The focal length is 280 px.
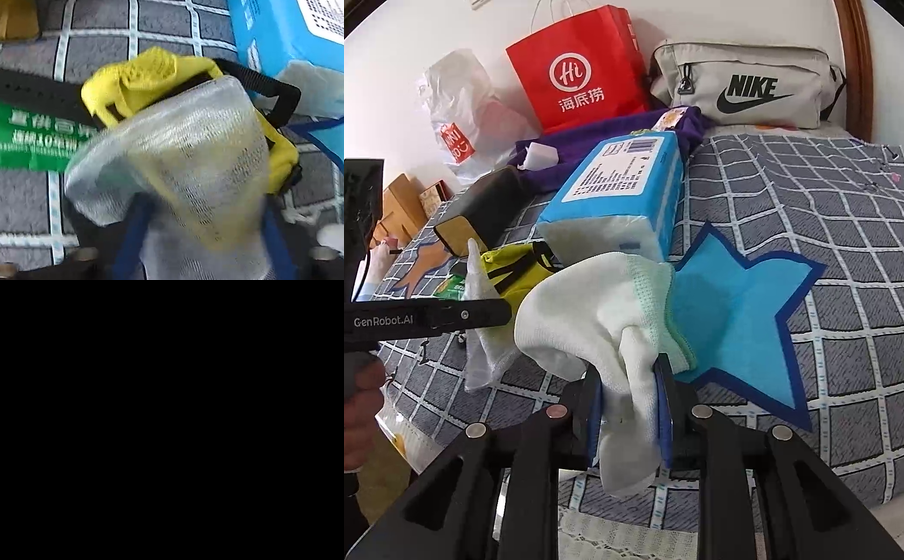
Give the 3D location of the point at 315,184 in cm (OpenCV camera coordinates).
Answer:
(9.1, 2.9, 16.1)

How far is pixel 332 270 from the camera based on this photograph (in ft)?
0.214

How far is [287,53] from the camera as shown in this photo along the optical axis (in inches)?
4.90

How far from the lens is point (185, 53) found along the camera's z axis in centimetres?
17.3

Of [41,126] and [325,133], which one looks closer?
[41,126]

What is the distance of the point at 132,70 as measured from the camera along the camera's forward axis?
0.121 m

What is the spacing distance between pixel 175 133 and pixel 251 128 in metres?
0.028

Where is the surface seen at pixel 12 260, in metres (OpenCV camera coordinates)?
(-0.075, 0.055, 0.105)

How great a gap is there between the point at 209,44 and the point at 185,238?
126 millimetres

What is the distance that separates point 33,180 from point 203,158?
8.1 cm

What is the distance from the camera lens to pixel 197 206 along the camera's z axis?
0.352 feet

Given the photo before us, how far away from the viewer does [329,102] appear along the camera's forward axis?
16.4 centimetres

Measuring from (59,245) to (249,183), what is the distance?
0.292ft

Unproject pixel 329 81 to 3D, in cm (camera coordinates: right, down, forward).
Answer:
(8.8, -3.3, 13.8)

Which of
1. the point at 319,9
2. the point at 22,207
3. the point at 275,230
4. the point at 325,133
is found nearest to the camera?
the point at 275,230

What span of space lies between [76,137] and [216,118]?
0.067m

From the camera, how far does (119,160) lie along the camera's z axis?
10.3 centimetres

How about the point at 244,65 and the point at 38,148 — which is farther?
the point at 244,65

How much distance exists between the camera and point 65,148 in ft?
0.401

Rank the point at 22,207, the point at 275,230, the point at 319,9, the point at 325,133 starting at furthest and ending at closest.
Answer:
the point at 325,133, the point at 319,9, the point at 22,207, the point at 275,230

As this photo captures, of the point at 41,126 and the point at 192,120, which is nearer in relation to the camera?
the point at 192,120

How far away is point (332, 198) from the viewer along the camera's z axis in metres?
0.162

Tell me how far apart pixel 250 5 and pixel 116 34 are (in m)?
0.088
